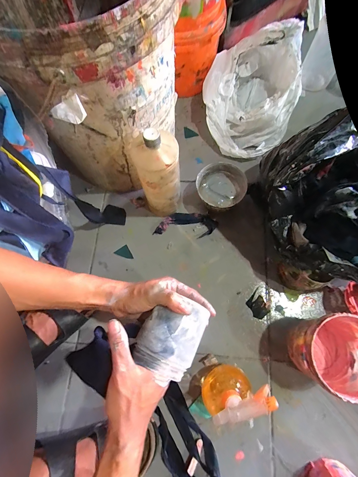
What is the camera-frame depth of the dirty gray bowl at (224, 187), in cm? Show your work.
Edge pixels: (195, 187), (247, 187)
True size across the view ≈ 12.3 cm
Apparent size = 247 − 195 = 52 px
Focal length ≈ 240 px
Distance from the camera = focal length × true size / apparent size = 240 × 12.3 / 52 = 56.8 cm
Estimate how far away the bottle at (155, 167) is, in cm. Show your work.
Edge pixels: (154, 127), (156, 215)
True size across the view ≈ 18.0 cm
Apparent size = √((156 − 154)² + (215 − 127)²) = 88 px
Distance from the camera = focal length × true size / apparent size = 240 × 18.0 / 88 = 49.1 cm
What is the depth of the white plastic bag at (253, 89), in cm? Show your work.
Edge pixels: (259, 29), (259, 157)
True size across the view ≈ 33.2 cm
Apparent size = 157 − 29 = 128 px
Distance from the camera = focal length × true size / apparent size = 240 × 33.2 / 128 = 62.3 cm
